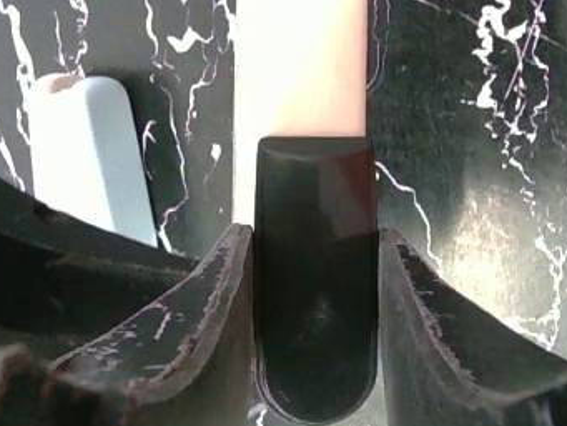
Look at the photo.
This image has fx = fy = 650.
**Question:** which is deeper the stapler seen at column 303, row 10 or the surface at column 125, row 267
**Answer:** the surface at column 125, row 267

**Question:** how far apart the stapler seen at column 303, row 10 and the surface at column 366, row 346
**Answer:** 7.3 cm

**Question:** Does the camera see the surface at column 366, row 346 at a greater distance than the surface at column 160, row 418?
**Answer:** yes

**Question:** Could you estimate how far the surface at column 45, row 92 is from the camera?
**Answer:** 28.8 cm

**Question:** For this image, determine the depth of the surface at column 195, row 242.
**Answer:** 30.2 cm

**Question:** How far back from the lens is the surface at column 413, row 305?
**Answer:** 9.8 cm

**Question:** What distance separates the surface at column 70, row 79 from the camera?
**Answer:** 29.7 cm

